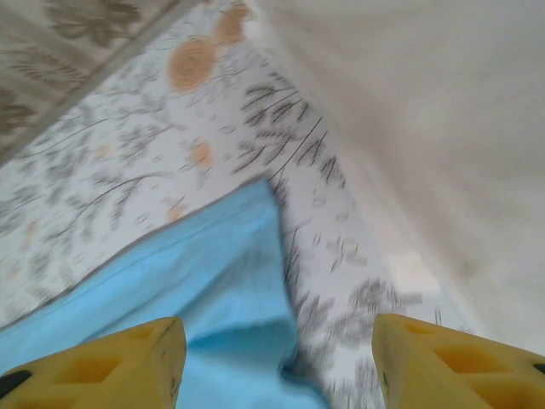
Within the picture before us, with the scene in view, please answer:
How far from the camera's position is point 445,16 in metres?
0.147

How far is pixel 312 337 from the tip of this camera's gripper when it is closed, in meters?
0.087

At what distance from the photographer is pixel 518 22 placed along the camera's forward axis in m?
0.136

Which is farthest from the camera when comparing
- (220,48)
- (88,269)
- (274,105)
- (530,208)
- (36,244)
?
(36,244)

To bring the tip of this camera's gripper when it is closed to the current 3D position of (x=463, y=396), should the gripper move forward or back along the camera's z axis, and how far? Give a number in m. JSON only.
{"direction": "back", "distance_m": 0.039}

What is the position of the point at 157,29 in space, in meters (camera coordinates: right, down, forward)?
(-0.089, -0.133, 0.252)

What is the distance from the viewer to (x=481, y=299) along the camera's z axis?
0.427 feet

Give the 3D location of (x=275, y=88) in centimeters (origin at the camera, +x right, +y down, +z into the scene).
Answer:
(0.0, -7.0, 20.0)

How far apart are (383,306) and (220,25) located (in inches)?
7.96

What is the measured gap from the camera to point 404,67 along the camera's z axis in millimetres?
153

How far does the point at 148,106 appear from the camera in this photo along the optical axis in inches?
9.48

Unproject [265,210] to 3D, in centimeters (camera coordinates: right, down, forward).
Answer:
(-0.6, 0.3, 19.0)

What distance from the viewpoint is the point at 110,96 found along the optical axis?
259mm

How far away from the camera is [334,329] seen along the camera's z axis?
0.168 metres

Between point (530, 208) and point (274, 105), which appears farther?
point (274, 105)

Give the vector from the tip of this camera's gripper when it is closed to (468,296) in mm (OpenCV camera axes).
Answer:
(76, 1, 39)

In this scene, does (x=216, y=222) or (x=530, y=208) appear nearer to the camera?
(x=530, y=208)

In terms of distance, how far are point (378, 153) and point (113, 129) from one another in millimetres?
200

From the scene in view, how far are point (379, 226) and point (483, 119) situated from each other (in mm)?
62

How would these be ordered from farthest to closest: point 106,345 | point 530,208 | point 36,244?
point 36,244 → point 530,208 → point 106,345

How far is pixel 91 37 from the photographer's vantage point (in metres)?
0.266

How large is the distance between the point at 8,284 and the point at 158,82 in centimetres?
21.6

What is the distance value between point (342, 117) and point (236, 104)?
0.077 m

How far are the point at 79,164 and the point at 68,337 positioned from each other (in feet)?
0.430

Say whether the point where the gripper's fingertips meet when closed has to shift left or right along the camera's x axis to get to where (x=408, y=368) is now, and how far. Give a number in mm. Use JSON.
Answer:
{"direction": "right", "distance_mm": 28}

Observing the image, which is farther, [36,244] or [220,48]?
[36,244]

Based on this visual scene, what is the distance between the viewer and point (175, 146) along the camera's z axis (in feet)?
0.739
